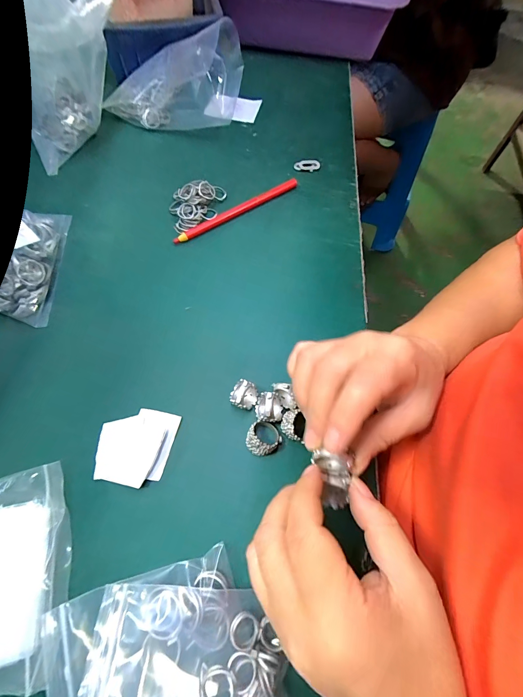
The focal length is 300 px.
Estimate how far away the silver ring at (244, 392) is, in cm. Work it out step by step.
Endpoints: (251, 381), (238, 408)
Real size ≈ 2.5 cm
Apparent size = √((251 - 238)² + (408 - 381)²) = 30 px
Distance from the camera = focal length · real size / apparent size = 300 · 2.5 / 30 = 25.0 cm
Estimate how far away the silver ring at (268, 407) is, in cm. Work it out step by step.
Endpoints: (268, 391), (268, 422)
Real size ≈ 2.6 cm
Apparent size = 422 - 391 = 31 px
Distance from the camera = focal length · real size / apparent size = 300 · 2.6 / 31 = 25.2 cm
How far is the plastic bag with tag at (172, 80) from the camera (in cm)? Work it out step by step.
Endpoints: (103, 104), (261, 103)
Real size ≈ 20.7 cm
Apparent size = √((261 - 103)² + (104 - 103)²) = 158 px
Distance from the camera = focal length · real size / apparent size = 300 · 20.7 / 158 = 39.3 cm
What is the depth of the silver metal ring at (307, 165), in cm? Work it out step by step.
Endpoints: (293, 166), (320, 166)
Real size ≈ 3.4 cm
Apparent size = 320 - 293 = 27 px
Distance from the camera = focal length · real size / apparent size = 300 · 3.4 / 27 = 37.8 cm
